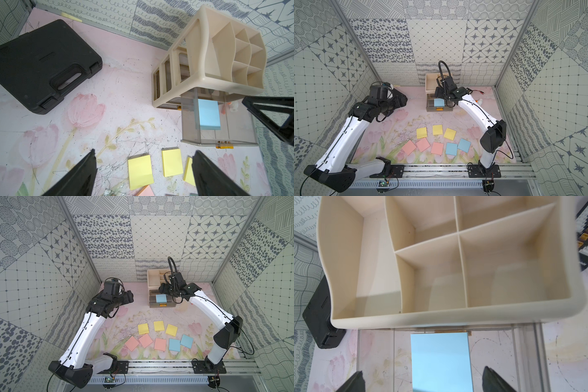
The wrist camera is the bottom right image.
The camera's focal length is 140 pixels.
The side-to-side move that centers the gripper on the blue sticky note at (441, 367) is 2.3 centimetres to the right.
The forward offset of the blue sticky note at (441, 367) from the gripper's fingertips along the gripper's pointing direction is 5.5 centimetres.
